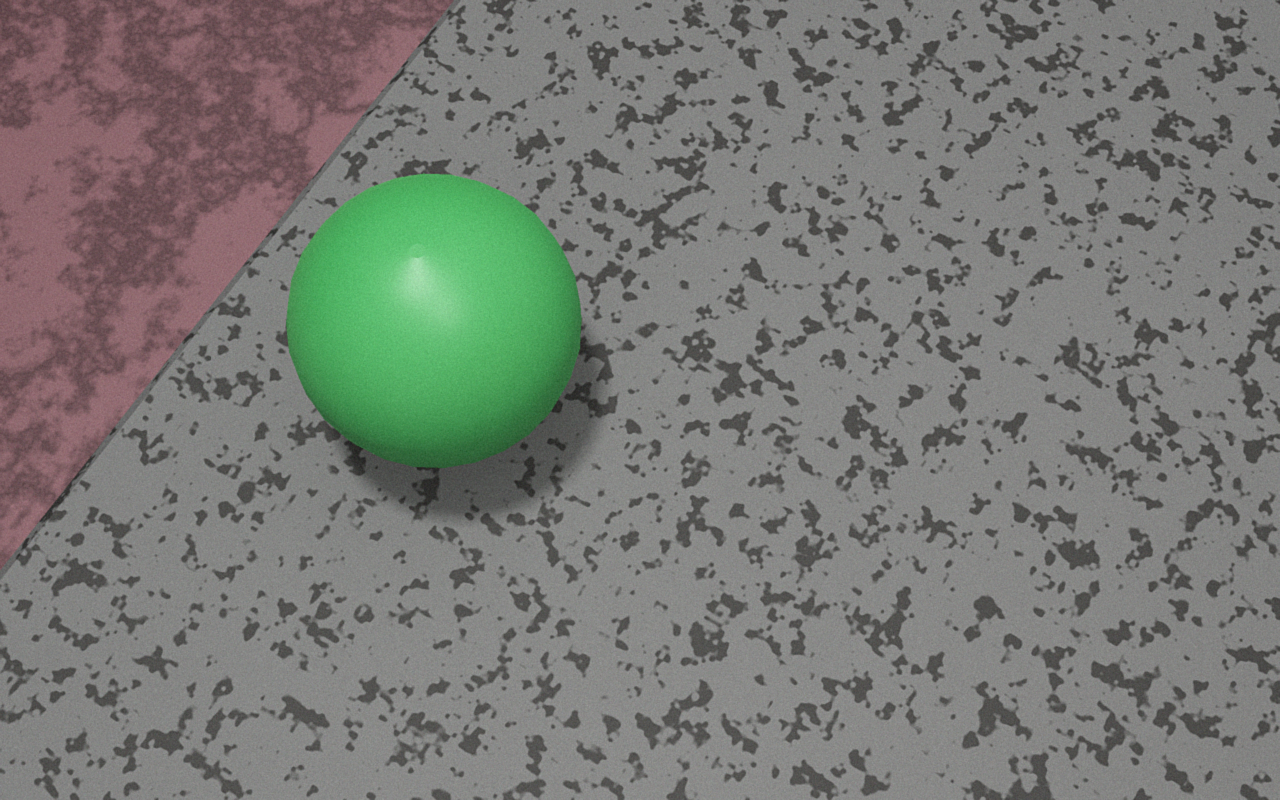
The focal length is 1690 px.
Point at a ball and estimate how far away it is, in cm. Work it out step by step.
Pixel: (433, 320)
Endpoints: (302, 252), (564, 388)
Size in pixels = √((564 - 302)² + (388 - 252)²) = 295 px
Real size ≈ 3.9 cm
Depth = focal length × real size / size in pixels = 1690 × 3.9 / 295 = 22.3 cm
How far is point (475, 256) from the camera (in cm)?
21.4
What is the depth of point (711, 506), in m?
0.241
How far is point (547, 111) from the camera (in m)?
0.268
